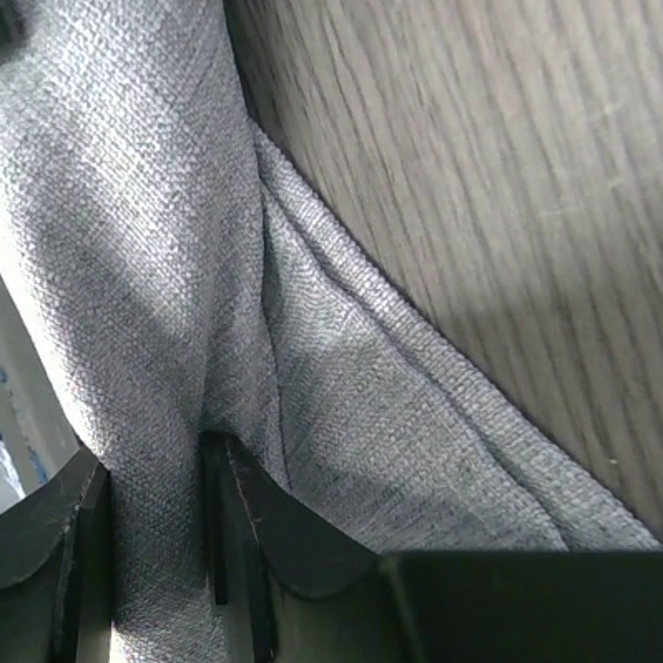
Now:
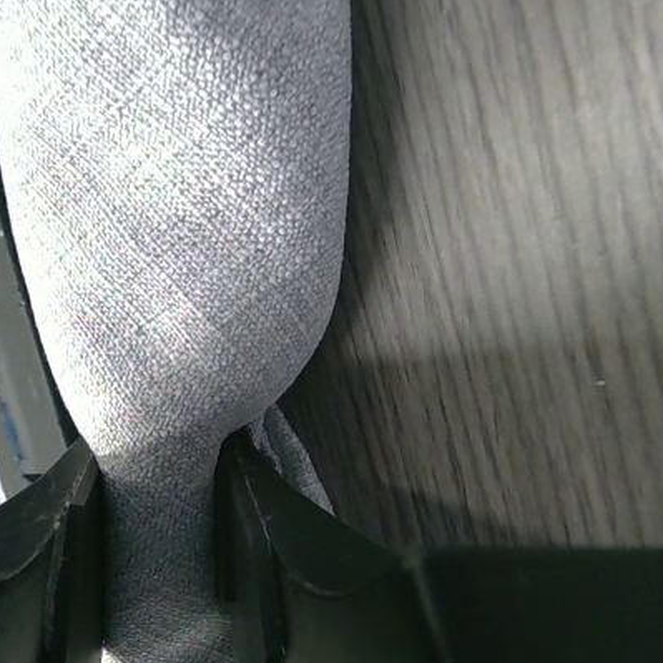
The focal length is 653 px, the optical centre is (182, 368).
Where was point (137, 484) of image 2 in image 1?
moved
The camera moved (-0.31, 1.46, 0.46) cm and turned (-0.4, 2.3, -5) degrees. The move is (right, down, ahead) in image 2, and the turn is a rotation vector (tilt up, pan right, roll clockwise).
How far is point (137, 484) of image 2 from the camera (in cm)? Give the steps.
In image 1: it moved, so can't triangulate
Depth by eye: about 11.1 cm
